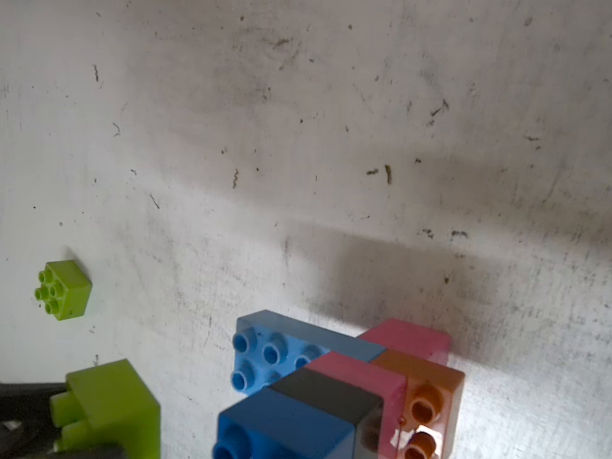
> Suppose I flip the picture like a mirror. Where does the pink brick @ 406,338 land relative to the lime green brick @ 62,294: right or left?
left
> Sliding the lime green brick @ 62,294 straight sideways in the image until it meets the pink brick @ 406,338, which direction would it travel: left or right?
right
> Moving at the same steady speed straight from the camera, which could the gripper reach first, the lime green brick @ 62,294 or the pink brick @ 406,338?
the pink brick
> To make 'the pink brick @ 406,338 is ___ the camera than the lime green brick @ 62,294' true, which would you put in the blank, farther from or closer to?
closer to
